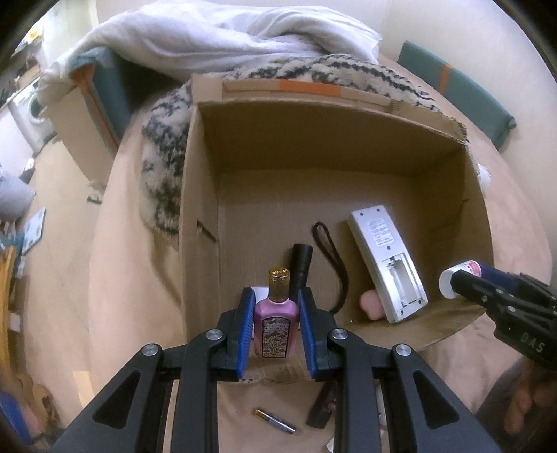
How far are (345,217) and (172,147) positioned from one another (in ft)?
0.672

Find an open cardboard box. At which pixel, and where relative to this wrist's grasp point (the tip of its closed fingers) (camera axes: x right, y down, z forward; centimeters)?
[195,181], offset (-5.3, -7.1, 0.2)

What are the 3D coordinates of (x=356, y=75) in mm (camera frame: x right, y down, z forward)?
(151, -304, 301)

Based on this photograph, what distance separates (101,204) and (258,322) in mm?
313

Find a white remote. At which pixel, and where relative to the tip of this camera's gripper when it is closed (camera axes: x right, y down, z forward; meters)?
[386, 261], offset (0.107, -0.011, 0.057)

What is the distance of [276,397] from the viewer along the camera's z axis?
0.522 feet

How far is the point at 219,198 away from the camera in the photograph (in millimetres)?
218

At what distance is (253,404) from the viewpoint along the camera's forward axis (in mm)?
154

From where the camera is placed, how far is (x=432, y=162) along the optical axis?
207mm

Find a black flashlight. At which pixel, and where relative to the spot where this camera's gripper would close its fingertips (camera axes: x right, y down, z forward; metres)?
[301,270], offset (0.024, -0.004, 0.066)

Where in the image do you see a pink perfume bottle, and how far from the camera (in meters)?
(277,324), 0.108 meters

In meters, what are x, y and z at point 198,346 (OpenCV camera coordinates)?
(-0.029, 0.041, 0.069)

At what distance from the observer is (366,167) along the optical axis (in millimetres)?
231

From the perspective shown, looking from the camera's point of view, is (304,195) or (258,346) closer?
(258,346)

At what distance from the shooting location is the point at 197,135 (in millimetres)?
133

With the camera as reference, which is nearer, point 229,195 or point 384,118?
point 384,118

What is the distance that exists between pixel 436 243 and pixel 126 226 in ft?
1.330

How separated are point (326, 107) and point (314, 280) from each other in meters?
0.159

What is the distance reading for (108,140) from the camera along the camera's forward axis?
0.329 metres

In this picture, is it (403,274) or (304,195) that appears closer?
(403,274)

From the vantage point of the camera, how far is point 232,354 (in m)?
0.070
